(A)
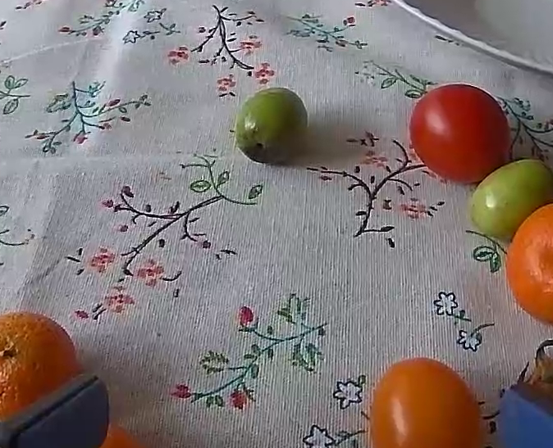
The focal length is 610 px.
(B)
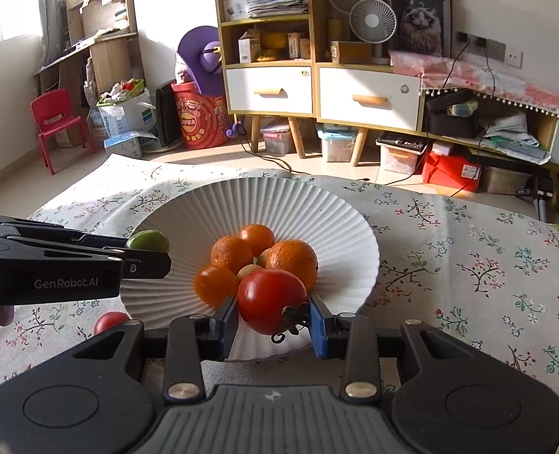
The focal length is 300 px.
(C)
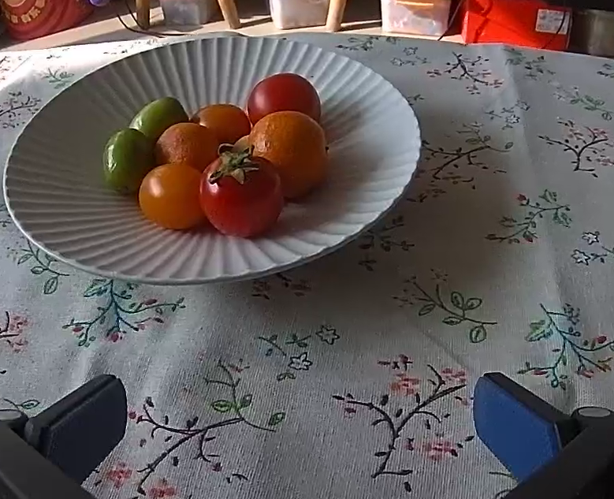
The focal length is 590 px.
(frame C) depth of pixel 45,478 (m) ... 0.07
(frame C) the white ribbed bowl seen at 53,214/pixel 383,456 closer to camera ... pixel 383,456
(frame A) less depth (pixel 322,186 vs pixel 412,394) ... pixel 412,394
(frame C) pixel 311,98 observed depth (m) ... 0.30
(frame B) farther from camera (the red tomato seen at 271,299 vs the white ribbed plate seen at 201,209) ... white ribbed plate
